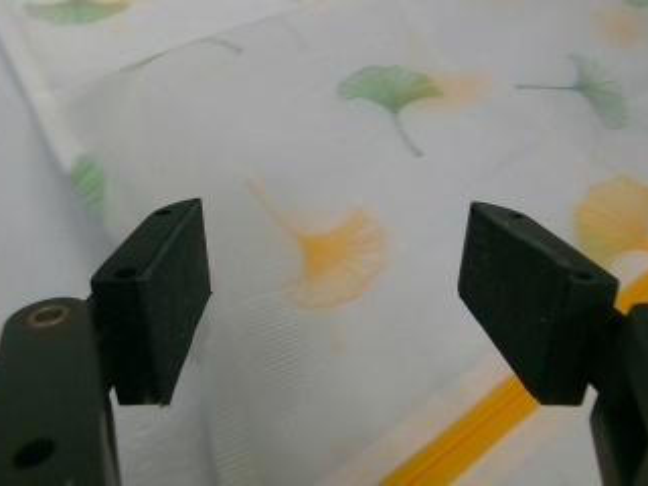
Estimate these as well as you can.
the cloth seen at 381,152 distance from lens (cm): 21
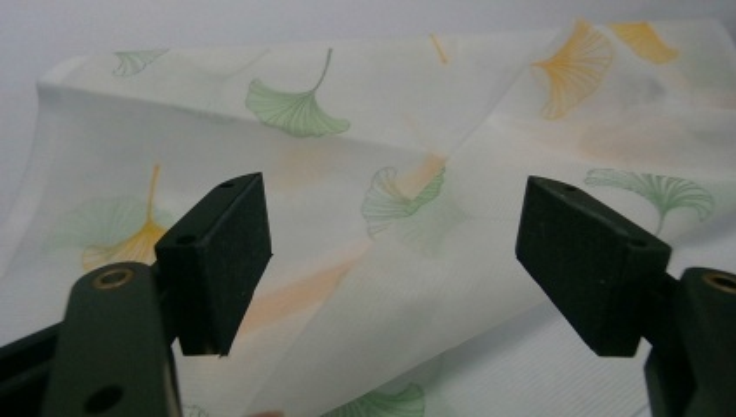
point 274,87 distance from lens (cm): 20
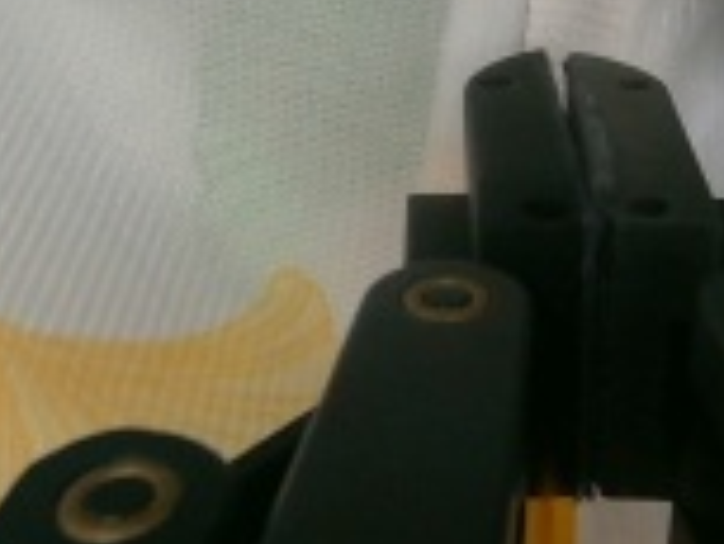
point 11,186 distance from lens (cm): 13
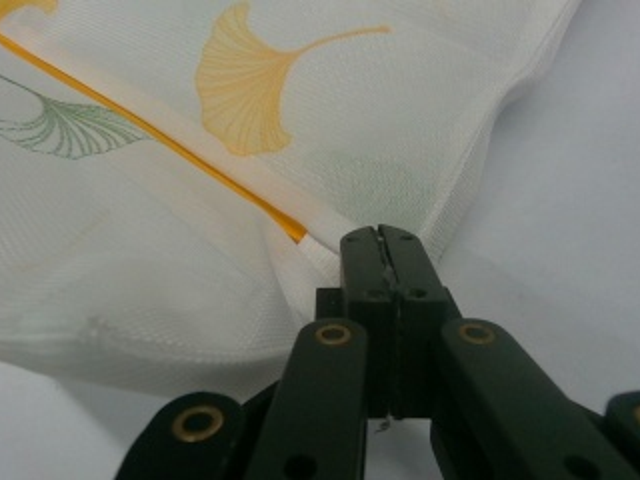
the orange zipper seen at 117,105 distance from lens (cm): 17
